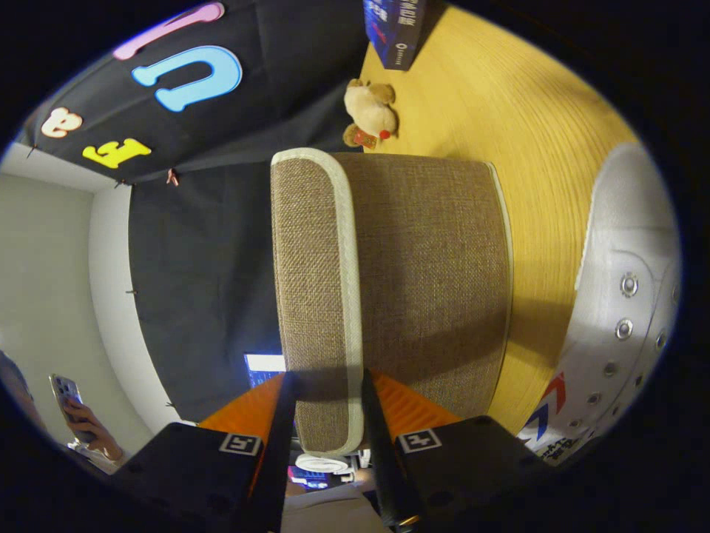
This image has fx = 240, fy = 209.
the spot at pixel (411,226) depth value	0.16 meters
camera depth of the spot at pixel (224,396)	1.11 meters
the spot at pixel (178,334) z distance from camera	1.07 meters
